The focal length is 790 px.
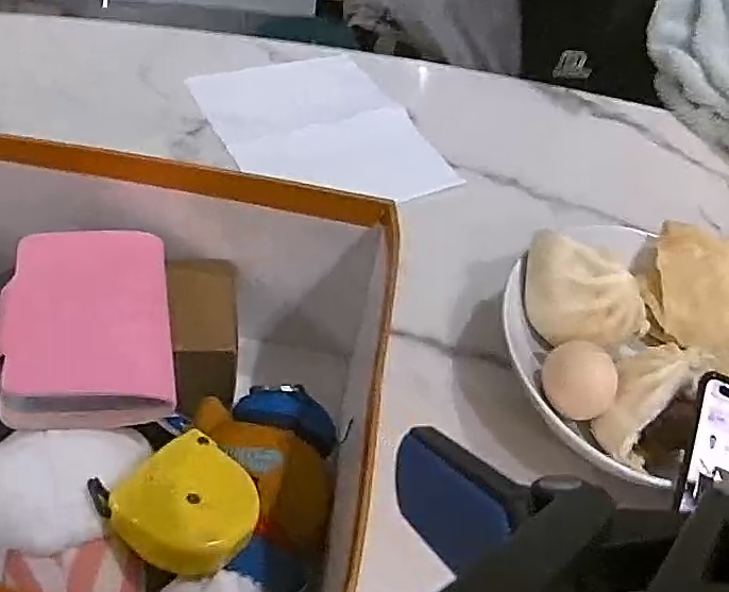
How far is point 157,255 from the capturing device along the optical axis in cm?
37.4

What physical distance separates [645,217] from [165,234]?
1.255 feet

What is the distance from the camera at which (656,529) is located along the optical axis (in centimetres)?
9.3

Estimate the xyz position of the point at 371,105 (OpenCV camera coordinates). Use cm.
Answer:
(0.8, -15.1, 62.9)

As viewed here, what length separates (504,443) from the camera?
42.8 centimetres

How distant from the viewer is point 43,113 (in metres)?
0.557

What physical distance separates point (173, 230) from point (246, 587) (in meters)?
0.177

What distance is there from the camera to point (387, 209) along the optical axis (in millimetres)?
359

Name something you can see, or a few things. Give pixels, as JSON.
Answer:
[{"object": "orange box", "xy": [369, 272]}]

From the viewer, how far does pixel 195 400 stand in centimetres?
36.8

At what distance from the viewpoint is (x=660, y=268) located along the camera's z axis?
1.565 feet

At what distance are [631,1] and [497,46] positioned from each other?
24.0 centimetres

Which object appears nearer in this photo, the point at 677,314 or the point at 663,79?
the point at 677,314

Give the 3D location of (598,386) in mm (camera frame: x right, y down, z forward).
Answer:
(122, 46, 398)

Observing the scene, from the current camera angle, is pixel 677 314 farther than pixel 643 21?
No

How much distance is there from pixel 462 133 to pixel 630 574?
1.842ft

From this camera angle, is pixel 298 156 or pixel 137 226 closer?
pixel 137 226

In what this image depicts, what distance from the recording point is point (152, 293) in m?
0.358
